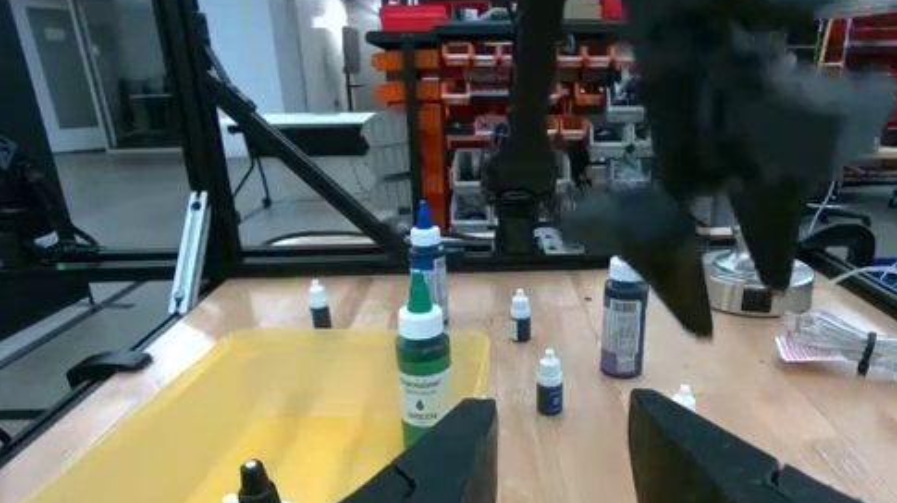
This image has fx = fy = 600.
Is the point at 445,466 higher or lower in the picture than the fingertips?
lower
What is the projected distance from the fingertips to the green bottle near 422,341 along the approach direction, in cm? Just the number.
23.7
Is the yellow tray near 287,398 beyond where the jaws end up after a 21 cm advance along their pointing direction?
yep
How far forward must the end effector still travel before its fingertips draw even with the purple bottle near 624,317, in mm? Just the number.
336
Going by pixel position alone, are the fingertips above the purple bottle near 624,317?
nope
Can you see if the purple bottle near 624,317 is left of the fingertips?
nope
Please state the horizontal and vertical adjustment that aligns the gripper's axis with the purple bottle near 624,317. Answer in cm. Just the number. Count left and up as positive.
(-8.0, -11.3)
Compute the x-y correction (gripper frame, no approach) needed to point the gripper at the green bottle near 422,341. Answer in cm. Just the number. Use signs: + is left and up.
(6.2, -9.0)
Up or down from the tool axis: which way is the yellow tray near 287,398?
down
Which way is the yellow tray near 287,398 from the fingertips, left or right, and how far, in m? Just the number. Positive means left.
0.171
